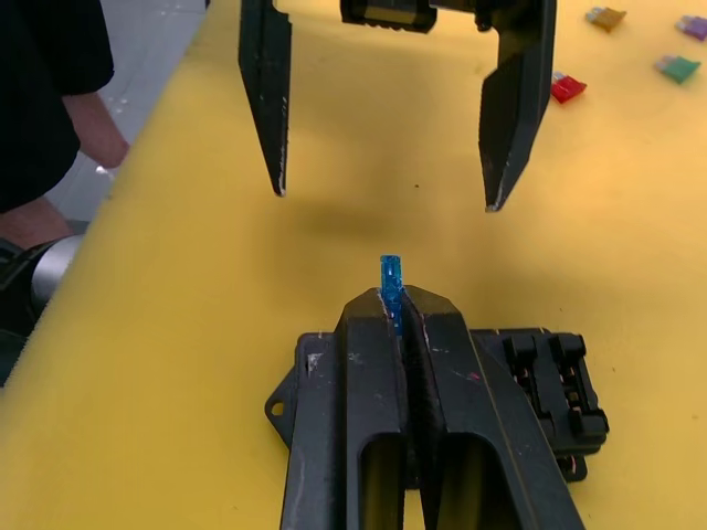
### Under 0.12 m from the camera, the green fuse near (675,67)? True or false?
False.

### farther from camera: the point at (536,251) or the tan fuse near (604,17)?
The tan fuse near (604,17).

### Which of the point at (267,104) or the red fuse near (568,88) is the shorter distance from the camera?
The point at (267,104).

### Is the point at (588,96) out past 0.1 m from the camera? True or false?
True.

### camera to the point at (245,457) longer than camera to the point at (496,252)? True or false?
False.

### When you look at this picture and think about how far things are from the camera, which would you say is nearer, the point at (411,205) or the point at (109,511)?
The point at (109,511).

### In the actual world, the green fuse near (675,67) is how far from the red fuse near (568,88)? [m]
0.069 m.

